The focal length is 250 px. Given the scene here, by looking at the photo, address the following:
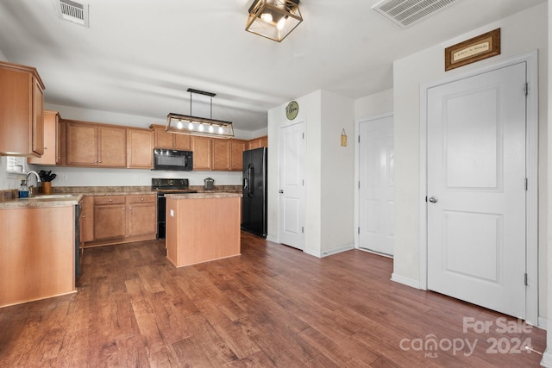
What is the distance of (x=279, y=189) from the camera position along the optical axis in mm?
4531

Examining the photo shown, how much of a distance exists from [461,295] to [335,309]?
49.2 inches

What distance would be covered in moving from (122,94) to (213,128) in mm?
1527

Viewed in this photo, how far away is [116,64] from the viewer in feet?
9.47

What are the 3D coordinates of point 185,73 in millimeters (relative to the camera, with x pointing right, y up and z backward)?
(-1152, 1412, -3170)

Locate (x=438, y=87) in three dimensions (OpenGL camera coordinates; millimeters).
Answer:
(1638, 973, -2498)

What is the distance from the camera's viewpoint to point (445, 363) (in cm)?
155

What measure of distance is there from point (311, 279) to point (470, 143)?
2.10m

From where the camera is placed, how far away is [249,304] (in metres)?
2.28

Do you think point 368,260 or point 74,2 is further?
point 368,260

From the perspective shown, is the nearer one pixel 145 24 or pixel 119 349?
pixel 119 349

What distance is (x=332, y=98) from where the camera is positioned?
12.7 ft

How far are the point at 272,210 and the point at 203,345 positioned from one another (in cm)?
304

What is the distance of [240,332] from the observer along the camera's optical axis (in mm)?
1858

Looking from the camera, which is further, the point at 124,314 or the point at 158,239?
the point at 158,239

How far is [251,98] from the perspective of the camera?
4.12 m

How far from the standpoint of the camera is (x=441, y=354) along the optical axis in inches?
64.4

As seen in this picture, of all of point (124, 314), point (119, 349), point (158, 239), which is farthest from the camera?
point (158, 239)

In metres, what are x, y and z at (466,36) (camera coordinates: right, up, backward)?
(1.77, 1.37, -2.31)

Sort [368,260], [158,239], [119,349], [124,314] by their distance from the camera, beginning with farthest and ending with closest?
[158,239]
[368,260]
[124,314]
[119,349]

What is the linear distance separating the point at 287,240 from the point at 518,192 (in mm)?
3075

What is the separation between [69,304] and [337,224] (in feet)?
11.0

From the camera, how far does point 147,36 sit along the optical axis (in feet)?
7.71
